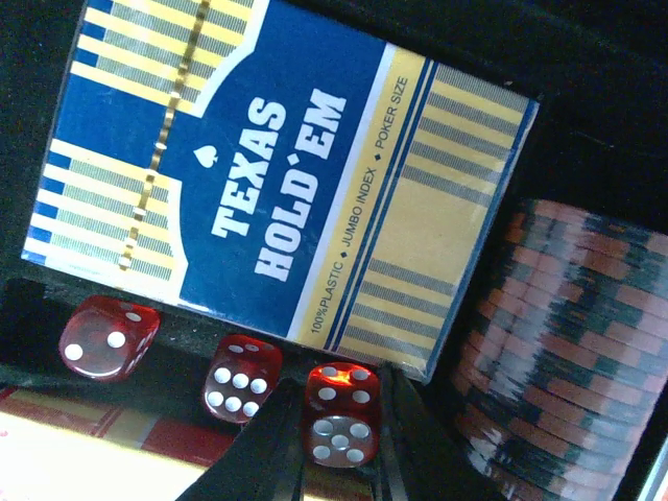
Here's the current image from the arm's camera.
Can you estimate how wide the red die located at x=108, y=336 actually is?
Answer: 1.8 centimeters
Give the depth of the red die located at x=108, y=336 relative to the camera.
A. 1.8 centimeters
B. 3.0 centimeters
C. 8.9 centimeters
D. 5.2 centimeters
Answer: C.
